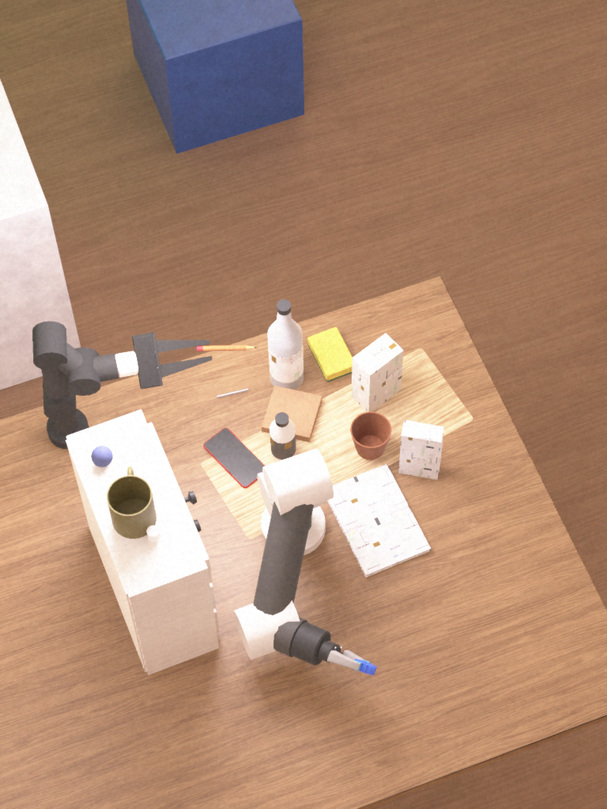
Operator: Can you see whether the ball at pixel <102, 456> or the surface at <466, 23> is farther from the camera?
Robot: The surface at <466, 23> is further away.
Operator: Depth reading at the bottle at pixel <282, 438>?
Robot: I'd estimate 389 cm.
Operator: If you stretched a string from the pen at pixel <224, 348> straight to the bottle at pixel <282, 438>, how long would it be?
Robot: Best guess: 25 cm.
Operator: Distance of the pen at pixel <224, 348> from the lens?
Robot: Somewhere near 379 cm.
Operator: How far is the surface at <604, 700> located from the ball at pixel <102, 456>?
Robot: Looks like 114 cm.
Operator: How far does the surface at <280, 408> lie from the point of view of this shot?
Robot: 403 cm or so.
